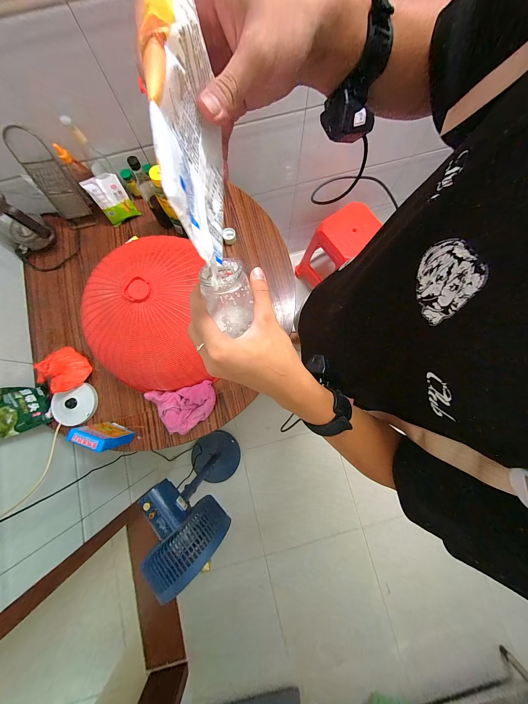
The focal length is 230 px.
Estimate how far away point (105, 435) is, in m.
0.702
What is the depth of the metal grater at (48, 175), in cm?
84.5
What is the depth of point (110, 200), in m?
0.877
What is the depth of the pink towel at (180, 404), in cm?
78.4
